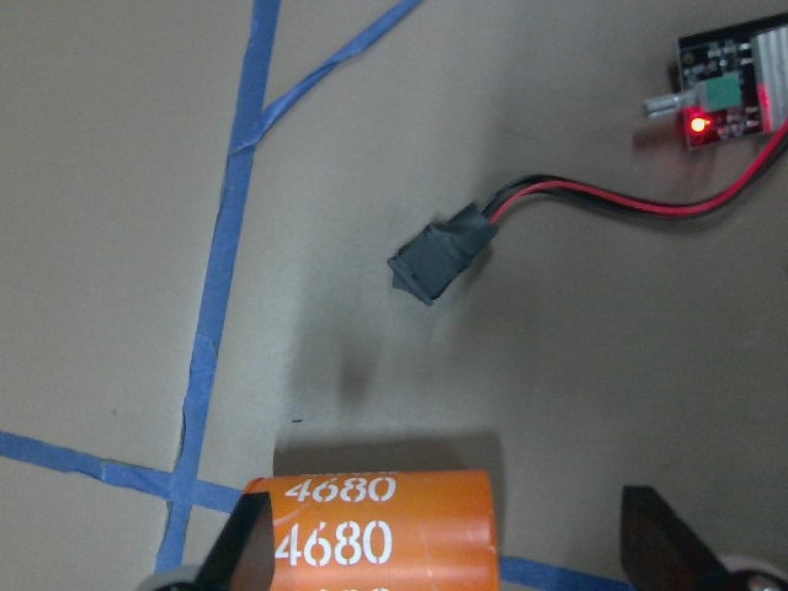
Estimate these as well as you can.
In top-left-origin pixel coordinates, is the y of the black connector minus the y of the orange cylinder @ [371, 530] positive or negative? Negative
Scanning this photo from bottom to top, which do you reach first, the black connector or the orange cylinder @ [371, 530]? The orange cylinder
